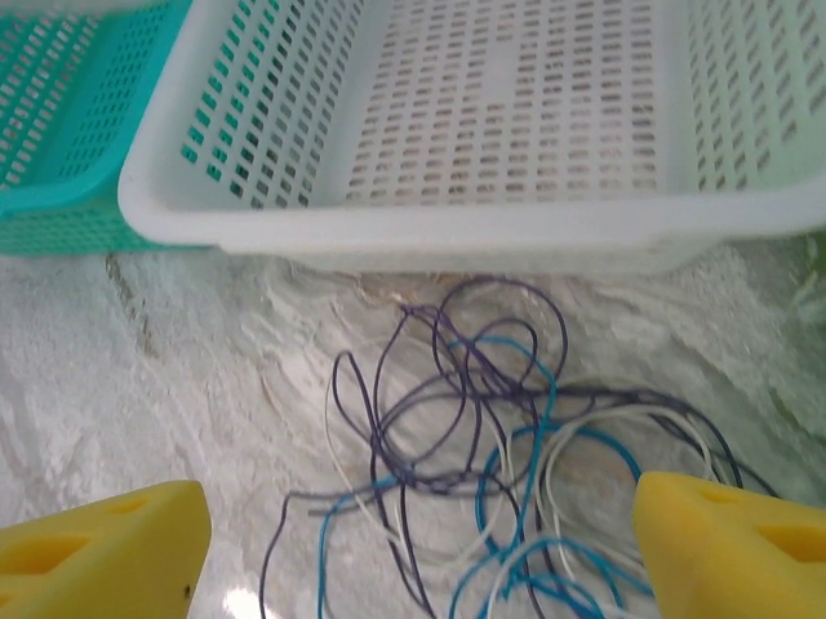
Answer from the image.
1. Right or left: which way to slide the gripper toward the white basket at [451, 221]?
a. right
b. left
a.
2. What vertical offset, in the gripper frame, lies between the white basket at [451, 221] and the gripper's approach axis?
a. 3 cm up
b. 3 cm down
a.
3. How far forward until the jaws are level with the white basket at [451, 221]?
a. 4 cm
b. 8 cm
b.
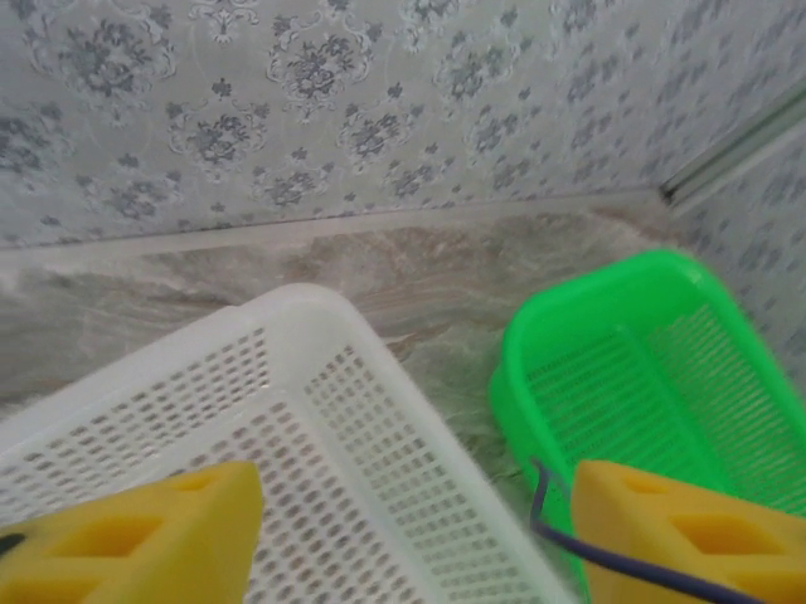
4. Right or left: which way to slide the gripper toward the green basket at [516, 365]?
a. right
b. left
a.
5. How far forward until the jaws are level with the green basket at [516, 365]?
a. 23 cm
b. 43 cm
a.
